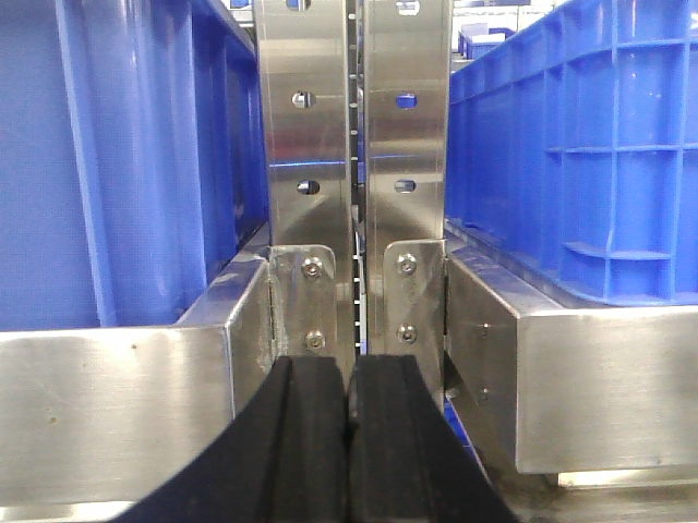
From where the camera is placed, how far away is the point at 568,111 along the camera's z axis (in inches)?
11.86

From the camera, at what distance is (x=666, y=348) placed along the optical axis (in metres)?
0.22

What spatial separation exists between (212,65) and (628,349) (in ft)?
0.89

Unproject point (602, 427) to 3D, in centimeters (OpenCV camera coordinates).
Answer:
(10.9, 7.8, 22.1)

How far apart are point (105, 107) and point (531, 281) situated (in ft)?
0.80

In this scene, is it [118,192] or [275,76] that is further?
[275,76]

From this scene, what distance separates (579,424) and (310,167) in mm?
185

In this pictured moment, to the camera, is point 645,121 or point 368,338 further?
point 368,338

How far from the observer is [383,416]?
0.287ft

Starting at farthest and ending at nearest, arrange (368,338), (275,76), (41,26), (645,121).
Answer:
(368,338), (275,76), (645,121), (41,26)

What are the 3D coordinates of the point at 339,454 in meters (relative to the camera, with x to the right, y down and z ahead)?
(0.001, 0.033, 0.082)

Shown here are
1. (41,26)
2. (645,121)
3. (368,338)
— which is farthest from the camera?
(368,338)

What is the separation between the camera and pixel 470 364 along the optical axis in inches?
11.59

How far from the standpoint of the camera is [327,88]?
297 millimetres

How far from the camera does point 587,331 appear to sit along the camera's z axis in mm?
214

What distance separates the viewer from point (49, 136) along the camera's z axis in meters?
0.22

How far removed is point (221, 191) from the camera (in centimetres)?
33.7

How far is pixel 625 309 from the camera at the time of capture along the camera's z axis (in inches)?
8.52

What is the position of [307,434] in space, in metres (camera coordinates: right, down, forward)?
(-0.005, 0.032, 0.087)

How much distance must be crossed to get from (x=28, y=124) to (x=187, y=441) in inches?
5.68

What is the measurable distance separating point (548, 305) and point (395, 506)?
185 millimetres

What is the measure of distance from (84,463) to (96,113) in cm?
14.3

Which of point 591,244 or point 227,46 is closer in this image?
point 591,244
